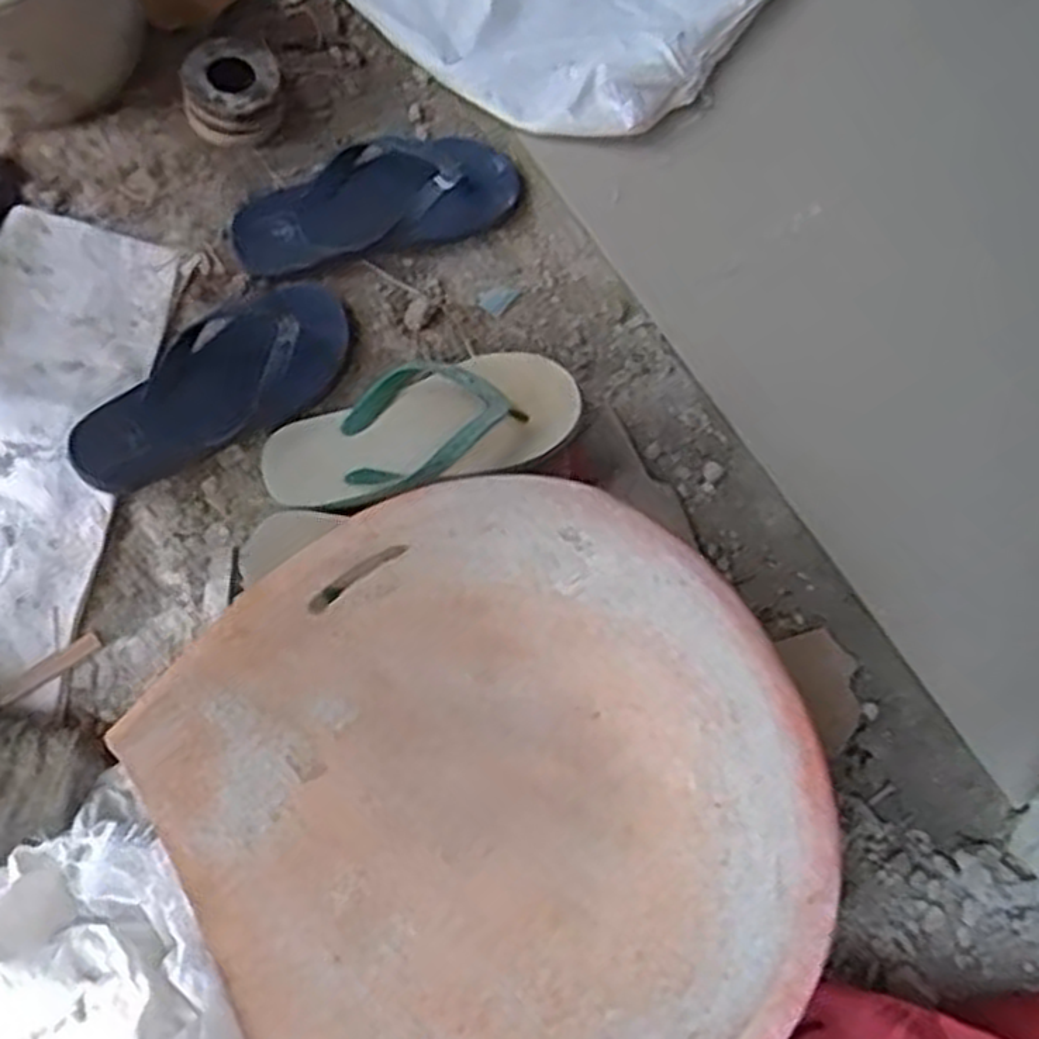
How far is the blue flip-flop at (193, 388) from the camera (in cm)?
86.8
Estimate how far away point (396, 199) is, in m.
0.899
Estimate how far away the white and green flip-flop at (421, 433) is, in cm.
85.1
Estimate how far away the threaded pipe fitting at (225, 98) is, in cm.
93.5
